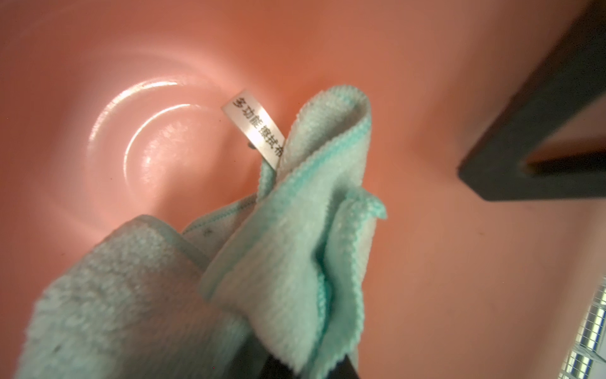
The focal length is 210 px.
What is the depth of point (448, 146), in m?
0.072
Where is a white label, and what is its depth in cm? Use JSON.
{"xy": [262, 133], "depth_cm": 8.9}
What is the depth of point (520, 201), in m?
0.060
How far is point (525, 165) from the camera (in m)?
0.054
